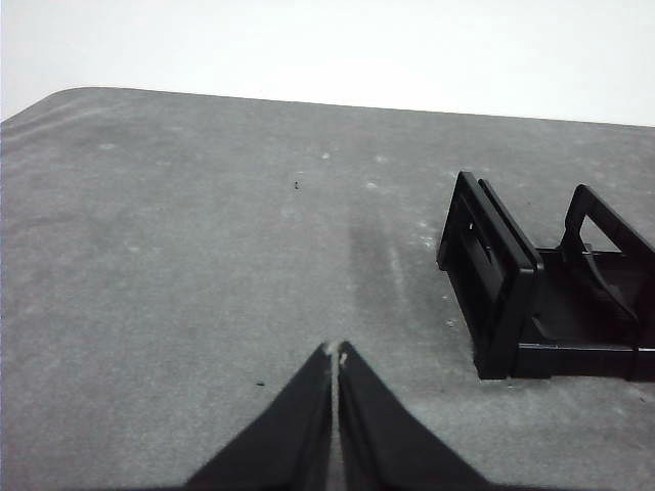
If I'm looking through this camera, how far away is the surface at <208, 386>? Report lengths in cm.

25.2

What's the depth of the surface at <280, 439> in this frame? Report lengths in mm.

78

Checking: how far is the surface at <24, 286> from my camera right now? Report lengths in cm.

30.9

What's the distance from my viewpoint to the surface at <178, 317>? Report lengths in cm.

29.4

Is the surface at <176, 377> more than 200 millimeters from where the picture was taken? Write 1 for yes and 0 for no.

1

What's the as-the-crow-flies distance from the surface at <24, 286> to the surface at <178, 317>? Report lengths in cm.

11.0

